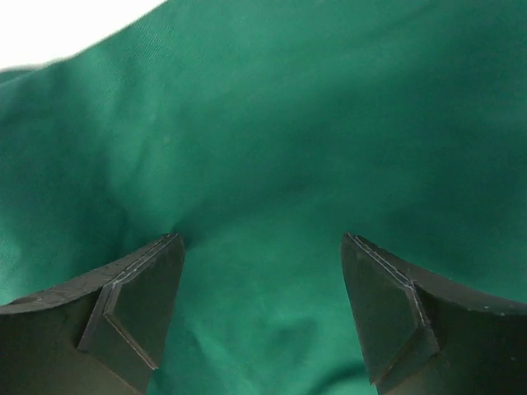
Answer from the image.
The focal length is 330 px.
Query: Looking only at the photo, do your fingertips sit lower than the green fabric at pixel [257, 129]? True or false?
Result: true
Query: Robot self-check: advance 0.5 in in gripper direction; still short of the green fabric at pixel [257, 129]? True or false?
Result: true
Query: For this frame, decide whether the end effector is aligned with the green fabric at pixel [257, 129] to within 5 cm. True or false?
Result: true
